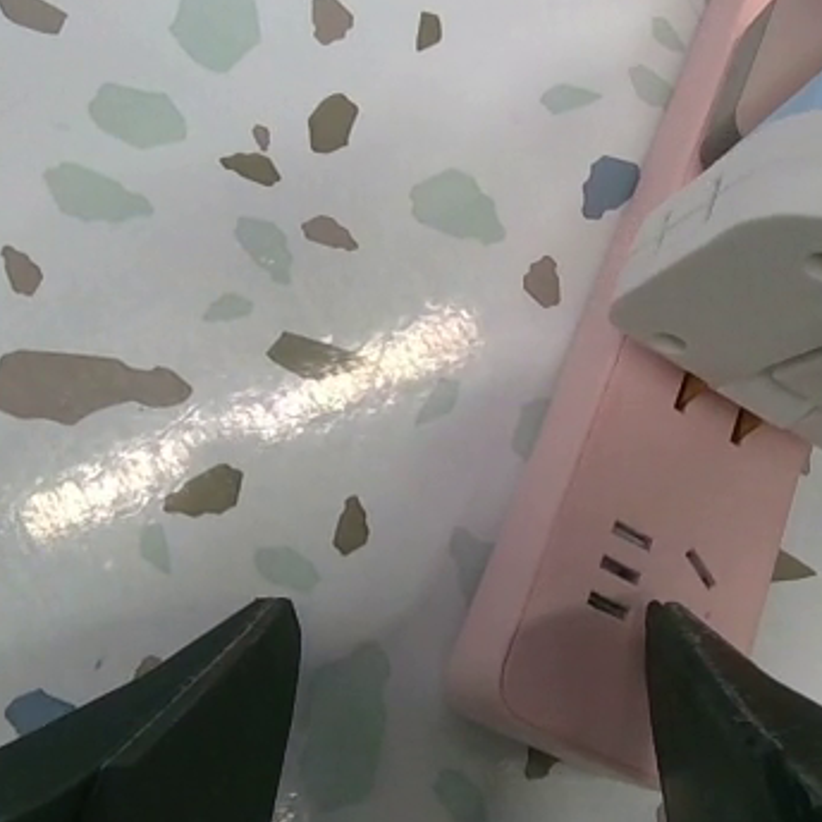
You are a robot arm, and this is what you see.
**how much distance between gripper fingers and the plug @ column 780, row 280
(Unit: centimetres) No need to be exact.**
The gap between the jaw tips and the plug @ column 780, row 280 is about 7 centimetres.

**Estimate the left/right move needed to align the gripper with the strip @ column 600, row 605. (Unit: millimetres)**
The left-right offset of the strip @ column 600, row 605 with respect to the end effector is 21 millimetres to the right.

